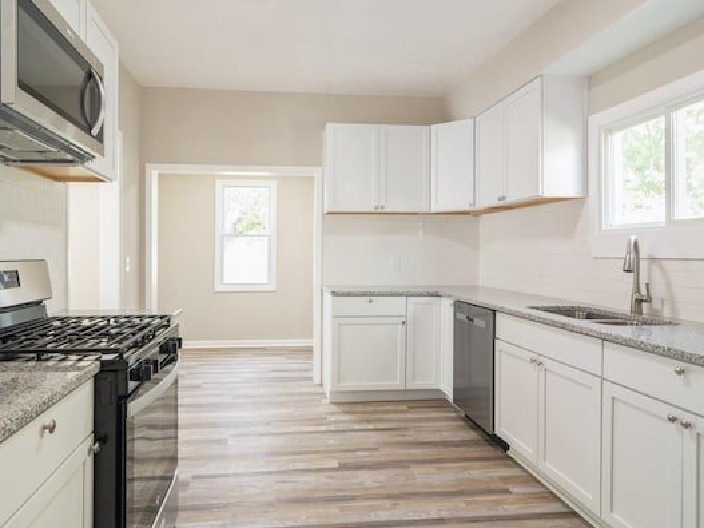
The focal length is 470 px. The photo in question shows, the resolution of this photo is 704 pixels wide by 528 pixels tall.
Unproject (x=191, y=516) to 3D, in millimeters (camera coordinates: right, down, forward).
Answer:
(-743, 1168, 2134)

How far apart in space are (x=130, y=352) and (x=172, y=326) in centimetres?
62

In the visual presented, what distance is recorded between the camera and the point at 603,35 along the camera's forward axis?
7.95 feet

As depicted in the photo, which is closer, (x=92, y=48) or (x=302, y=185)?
(x=92, y=48)

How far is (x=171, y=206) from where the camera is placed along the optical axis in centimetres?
577

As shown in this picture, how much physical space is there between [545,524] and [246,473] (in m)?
1.51

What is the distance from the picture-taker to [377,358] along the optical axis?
378 centimetres

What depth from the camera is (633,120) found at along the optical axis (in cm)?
264

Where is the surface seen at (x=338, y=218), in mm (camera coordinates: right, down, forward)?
(-129, -422, 4333)

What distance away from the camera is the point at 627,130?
2732mm

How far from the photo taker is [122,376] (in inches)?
51.4

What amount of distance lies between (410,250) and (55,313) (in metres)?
2.99

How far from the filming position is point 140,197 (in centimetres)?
400

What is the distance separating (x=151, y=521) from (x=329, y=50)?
3.09 meters

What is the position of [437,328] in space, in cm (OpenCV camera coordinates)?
(69, 52, 380)

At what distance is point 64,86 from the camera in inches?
61.7

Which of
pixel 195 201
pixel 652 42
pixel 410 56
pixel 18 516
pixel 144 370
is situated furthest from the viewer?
pixel 195 201

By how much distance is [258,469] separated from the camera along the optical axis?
2.61m

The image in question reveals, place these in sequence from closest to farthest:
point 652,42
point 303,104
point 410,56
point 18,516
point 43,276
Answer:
point 18,516, point 43,276, point 652,42, point 410,56, point 303,104

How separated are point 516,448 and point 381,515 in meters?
0.92

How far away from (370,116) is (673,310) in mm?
2963

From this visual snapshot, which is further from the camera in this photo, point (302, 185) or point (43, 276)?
point (302, 185)

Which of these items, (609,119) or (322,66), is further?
(322,66)
